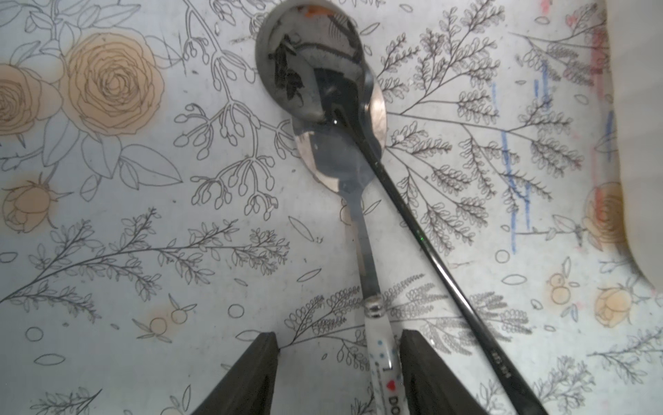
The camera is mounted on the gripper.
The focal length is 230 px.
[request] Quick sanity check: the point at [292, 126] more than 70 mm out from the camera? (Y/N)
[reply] Y
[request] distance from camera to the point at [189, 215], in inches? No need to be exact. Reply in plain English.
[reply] The distance between the lens and the point at [189, 215] is 4 in.
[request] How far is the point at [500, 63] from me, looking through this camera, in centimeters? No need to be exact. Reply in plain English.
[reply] The z-distance from the camera to the point at [500, 63] is 10 cm.
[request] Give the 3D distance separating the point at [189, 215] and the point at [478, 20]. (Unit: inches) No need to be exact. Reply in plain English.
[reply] The 3D distance between the point at [189, 215] and the point at [478, 20] comes to 6 in.
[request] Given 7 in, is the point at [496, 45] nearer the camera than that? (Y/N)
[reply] Y
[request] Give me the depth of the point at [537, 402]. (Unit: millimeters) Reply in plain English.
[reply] The point at [537, 402] is at a depth of 102 mm.
